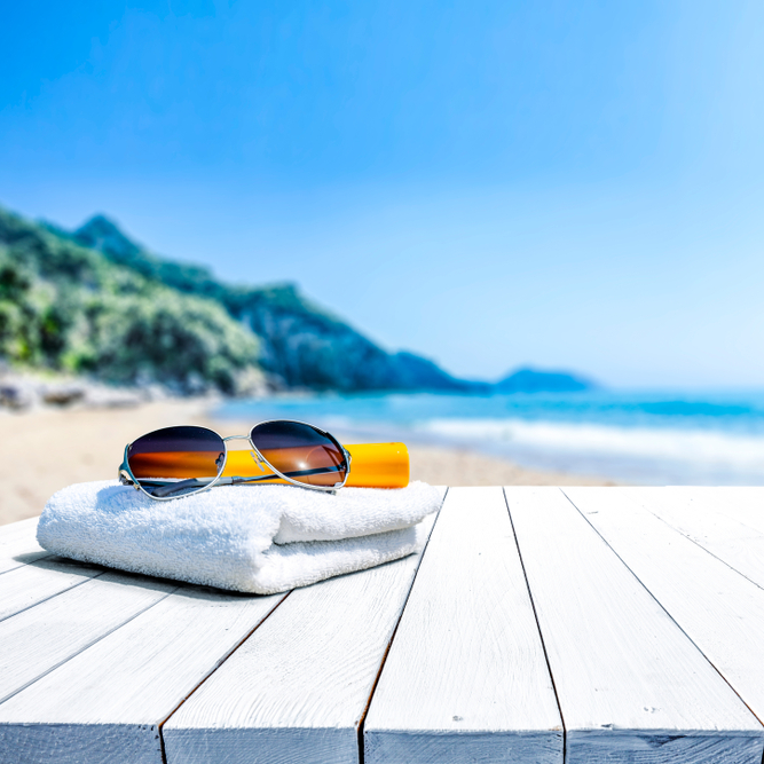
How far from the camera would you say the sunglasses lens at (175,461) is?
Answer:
about 372mm
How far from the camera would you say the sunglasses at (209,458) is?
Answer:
about 380mm
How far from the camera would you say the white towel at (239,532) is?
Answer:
about 315mm
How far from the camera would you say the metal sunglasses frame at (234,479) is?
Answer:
about 372mm
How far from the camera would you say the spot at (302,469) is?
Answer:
about 369mm
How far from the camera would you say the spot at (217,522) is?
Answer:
about 322mm
